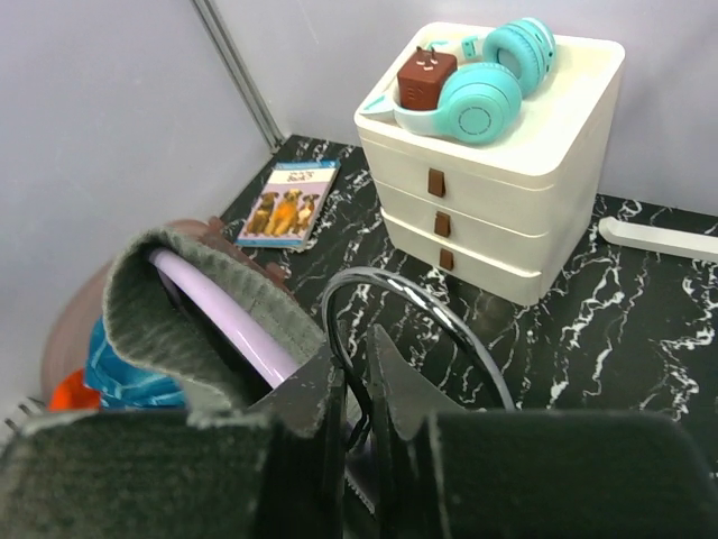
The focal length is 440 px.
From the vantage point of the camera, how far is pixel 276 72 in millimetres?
882

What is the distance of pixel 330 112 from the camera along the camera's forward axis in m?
0.900

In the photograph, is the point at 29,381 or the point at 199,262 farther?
the point at 29,381

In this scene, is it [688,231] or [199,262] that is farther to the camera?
[688,231]

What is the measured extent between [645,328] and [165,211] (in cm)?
86.3

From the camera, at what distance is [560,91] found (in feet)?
1.594

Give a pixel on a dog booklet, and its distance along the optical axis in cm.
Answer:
(290,202), 88.2 cm

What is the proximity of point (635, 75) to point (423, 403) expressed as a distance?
62.6 centimetres

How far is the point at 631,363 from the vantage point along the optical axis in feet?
1.811

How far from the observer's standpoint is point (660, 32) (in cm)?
49.2

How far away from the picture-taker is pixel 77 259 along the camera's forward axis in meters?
0.780

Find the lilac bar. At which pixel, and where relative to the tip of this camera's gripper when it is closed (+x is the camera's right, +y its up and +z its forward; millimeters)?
[219, 314], offset (-52, 4, 15)

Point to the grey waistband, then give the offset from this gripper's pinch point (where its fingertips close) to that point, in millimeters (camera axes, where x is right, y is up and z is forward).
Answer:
(135, 303), offset (-111, 5, 66)

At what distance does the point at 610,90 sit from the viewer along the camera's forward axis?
0.478m

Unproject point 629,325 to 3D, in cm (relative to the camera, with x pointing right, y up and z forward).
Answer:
(35.5, -6.8, 58.0)

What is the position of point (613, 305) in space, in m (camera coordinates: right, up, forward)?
(0.344, -0.044, 0.600)

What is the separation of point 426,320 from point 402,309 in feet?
0.146

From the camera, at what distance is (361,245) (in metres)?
0.780

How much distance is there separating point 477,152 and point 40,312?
766 mm

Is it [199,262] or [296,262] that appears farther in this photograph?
[296,262]
